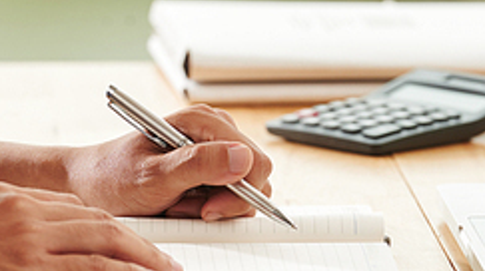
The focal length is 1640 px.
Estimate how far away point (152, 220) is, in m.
0.892
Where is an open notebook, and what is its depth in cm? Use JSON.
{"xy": [258, 268], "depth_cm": 83.3}
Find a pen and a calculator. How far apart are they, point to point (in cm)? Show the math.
Pen: at (182, 140), depth ≈ 92.1 cm
Calculator: at (408, 114), depth ≈ 116.0 cm
Difference across the image ≈ 15.2 cm
Depth difference = 116.0 − 92.1 = 23.9 cm
Straight-line distance = √(difference across the image² + depth difference²) = √(15.2² + 23.9²) = 28.3 cm
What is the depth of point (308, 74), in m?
1.272
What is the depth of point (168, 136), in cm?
91.7
